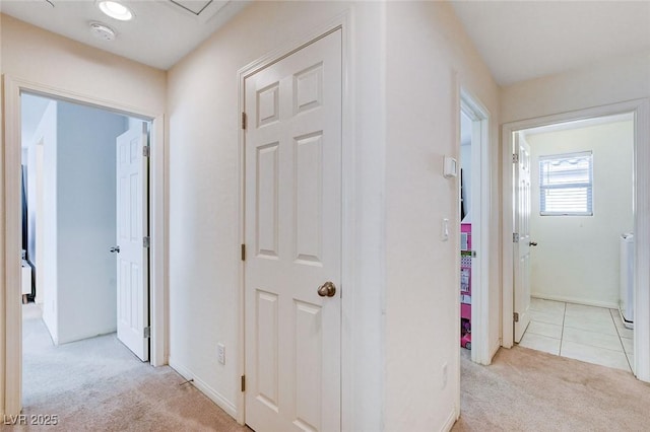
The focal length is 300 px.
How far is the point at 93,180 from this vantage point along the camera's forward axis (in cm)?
311

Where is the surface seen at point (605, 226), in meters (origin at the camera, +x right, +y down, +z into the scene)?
(3.66, 0.14, 3.97)

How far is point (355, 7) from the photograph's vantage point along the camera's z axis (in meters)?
1.26

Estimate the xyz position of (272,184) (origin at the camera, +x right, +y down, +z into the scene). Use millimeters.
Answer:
(-274, -168, 1597)

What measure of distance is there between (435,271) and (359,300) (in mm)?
539

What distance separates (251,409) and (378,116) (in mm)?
1688

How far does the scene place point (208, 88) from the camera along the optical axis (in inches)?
81.4

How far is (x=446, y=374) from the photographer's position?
1697 mm

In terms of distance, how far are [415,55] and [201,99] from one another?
4.83ft

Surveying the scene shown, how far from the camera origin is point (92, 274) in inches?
120

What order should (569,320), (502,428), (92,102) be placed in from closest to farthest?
(502,428), (92,102), (569,320)

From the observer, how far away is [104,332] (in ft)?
10.1

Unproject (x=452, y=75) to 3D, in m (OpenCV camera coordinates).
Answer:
(0.73, -0.81, 1.75)

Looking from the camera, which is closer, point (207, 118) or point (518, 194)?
point (207, 118)

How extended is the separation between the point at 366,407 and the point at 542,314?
11.6ft

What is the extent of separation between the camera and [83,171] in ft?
10.00

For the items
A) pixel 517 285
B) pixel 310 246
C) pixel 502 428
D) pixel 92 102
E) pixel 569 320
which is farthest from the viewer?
pixel 569 320

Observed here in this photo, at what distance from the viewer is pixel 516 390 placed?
83.0 inches

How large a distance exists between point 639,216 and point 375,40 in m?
2.42

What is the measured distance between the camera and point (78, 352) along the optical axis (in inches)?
105

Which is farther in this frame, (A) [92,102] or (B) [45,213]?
(B) [45,213]

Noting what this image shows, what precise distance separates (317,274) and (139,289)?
196 cm
